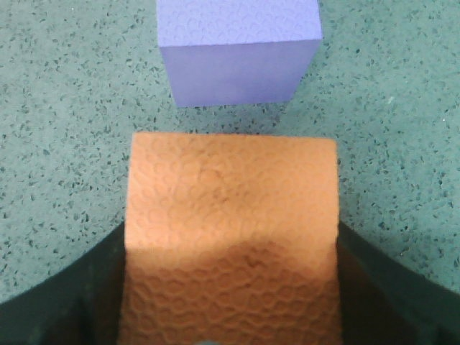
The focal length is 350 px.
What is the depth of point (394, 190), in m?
0.180
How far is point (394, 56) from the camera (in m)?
0.198
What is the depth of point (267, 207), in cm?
9.8
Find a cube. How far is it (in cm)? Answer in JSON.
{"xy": [232, 52], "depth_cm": 13.5}
